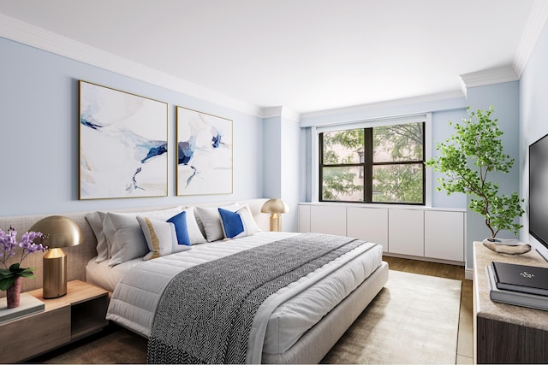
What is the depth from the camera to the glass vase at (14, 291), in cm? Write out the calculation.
Edges: (15, 278), (15, 307)
Real size across the line of sight ≈ 19.7 cm
Apparent size = 307 − 278 = 29 px
Focal length ≈ 310 px
Depth = focal length × real size / apparent size = 310 × 19.7 / 29 = 210.6 cm
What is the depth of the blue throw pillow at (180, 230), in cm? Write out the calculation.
Edges: (182, 210), (188, 246)
Real size across the line of sight ≈ 36.6 cm
Apparent size = √((188 − 182)² + (246 − 210)²) = 36 px
Depth = focal length × real size / apparent size = 310 × 36.6 / 36 = 315.2 cm
